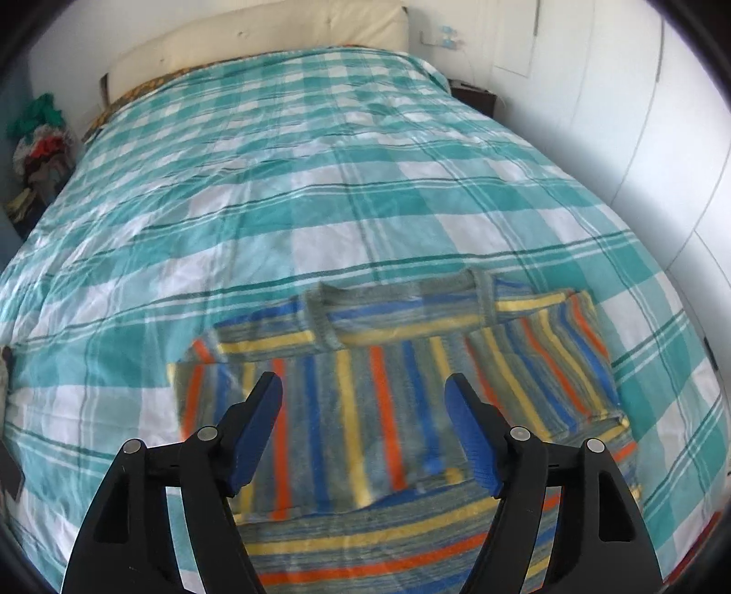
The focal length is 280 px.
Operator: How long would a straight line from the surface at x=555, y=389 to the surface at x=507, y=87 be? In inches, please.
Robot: approx. 72.5 in
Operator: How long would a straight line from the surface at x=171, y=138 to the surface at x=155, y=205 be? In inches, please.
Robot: approx. 22.0 in
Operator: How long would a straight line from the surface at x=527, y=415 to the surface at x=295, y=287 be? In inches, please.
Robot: approx. 9.5 in
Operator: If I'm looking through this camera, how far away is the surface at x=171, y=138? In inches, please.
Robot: approx. 26.9 in
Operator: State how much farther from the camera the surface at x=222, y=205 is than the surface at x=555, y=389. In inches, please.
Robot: approx. 6.7 in
